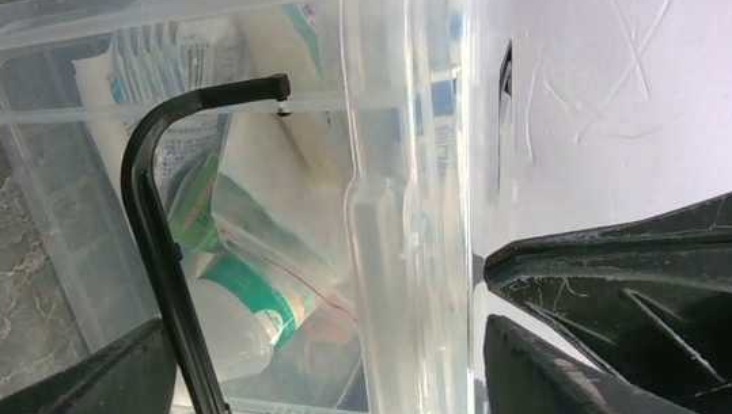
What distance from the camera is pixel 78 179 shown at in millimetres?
196

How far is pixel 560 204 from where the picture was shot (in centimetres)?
68.9

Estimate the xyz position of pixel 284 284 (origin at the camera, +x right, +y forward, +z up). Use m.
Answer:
(-0.032, 0.223, -0.030)

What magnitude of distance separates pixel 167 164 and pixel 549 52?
20.46 inches

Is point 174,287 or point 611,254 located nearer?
point 174,287

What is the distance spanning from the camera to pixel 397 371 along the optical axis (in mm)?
140

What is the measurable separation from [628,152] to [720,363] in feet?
1.67

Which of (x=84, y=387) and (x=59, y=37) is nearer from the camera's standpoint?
(x=84, y=387)

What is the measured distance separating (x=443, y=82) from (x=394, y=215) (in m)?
0.03

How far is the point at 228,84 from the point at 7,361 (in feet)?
0.37

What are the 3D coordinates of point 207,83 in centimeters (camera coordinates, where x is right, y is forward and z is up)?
(-3.8, 13.9, 2.9)

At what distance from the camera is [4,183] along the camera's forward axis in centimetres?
16.8

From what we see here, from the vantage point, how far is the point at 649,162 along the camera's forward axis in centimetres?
64.9

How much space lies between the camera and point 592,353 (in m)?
0.19

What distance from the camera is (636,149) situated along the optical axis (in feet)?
2.13

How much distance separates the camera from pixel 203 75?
0.457ft

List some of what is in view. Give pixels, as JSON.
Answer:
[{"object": "black wire side clip", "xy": [169, 284]}]
